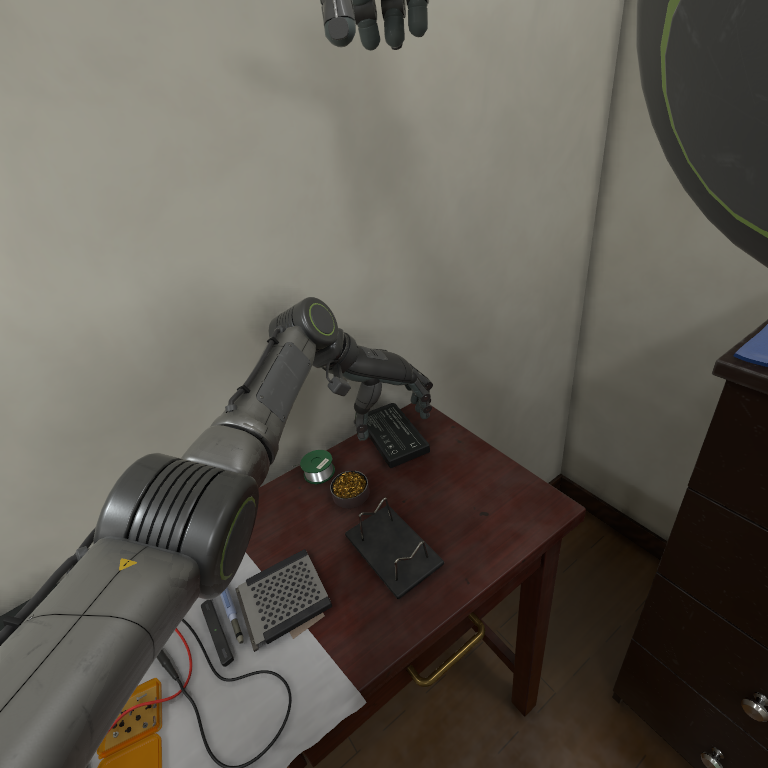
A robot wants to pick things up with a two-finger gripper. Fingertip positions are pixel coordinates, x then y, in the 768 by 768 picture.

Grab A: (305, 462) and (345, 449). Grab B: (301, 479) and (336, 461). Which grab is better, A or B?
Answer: B

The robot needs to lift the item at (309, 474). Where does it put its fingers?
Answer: [[297, 477], [339, 463]]

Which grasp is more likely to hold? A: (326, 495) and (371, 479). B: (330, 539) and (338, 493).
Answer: A

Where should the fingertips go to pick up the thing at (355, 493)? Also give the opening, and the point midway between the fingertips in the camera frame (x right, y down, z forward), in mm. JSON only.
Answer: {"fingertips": [[326, 498], [375, 485]], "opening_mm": 80, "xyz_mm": [-53, 172, 732]}

